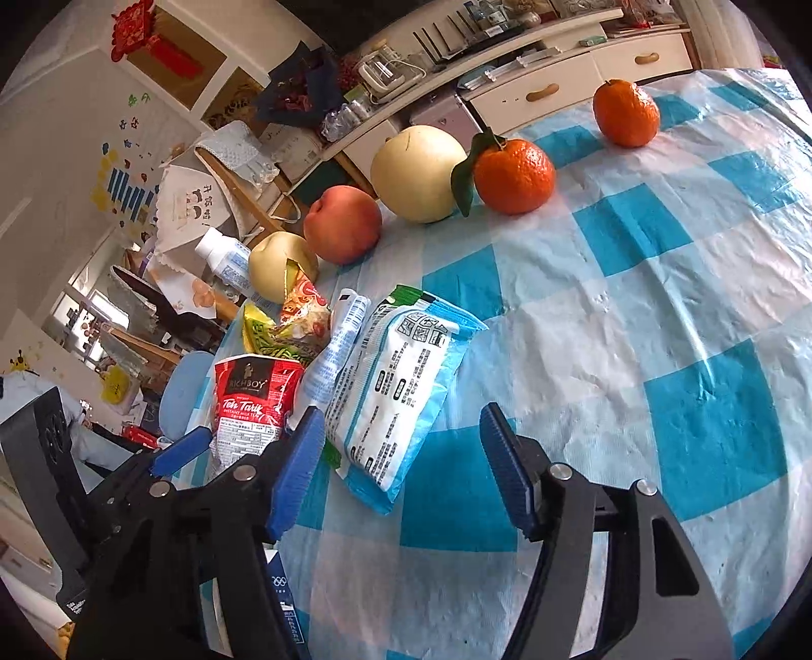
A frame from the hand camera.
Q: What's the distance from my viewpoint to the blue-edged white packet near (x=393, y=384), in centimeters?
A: 14.2 cm
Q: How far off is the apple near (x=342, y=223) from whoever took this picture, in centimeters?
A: 26.3 cm
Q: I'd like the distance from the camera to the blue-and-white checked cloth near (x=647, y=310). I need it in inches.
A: 4.0 in
